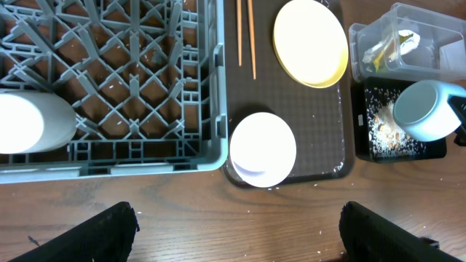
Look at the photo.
> Given the gripper's current pointing direction, how far ahead of the fingertips is the white cup at (38, 116)?
Options: 13.9 cm | 1.6 cm | 6.8 cm | 3.3 cm
13.9 cm
> What is the current distance between the fingertips and the black tray at (308, 106)?
Options: 21.2 cm | 41.8 cm
41.8 cm
> Operator question: is the white cup at (38, 116) on the right of the gripper?
Options: No | Yes
No
